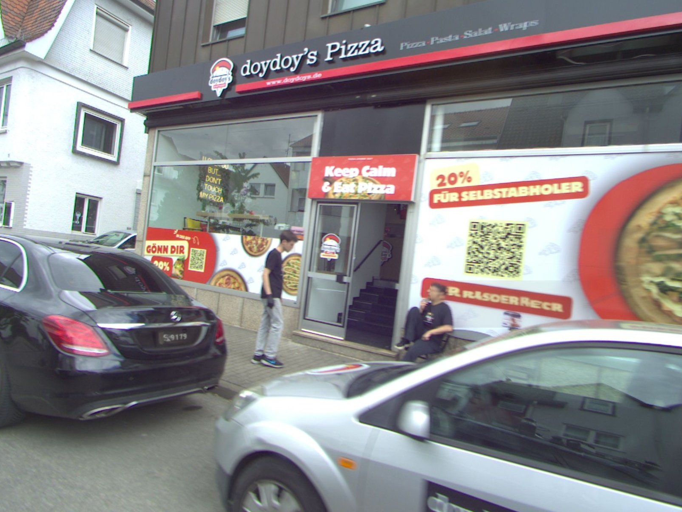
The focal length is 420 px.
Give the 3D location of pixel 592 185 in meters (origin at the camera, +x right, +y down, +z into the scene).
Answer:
(2.98, -0.80, 5.17)

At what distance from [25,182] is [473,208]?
1306 cm

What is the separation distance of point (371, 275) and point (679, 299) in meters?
5.42

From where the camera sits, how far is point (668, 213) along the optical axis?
4824 millimetres

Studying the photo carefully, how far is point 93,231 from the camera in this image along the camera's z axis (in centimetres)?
1535

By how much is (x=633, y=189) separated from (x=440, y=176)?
2.23 meters

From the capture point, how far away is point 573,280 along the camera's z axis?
522 centimetres

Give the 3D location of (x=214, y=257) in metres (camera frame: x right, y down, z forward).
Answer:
(-2.46, 0.02, 8.07)

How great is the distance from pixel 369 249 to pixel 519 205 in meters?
3.87

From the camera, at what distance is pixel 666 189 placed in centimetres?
484

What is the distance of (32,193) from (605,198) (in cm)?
1452

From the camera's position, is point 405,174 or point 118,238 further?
point 118,238

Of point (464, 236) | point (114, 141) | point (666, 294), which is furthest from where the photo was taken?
point (114, 141)

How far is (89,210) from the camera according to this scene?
52.8 ft

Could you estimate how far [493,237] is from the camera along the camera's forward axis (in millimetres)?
5655

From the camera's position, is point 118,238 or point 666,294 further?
point 118,238

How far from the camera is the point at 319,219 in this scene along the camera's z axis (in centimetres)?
708

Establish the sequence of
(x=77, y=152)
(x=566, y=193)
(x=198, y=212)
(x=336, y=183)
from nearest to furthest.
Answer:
(x=566, y=193) < (x=336, y=183) < (x=198, y=212) < (x=77, y=152)

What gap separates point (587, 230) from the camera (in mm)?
5170

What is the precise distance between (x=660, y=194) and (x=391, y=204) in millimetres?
3160

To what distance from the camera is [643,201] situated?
4.93 meters

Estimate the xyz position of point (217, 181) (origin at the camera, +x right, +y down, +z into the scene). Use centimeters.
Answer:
(-315, -180, 1056)
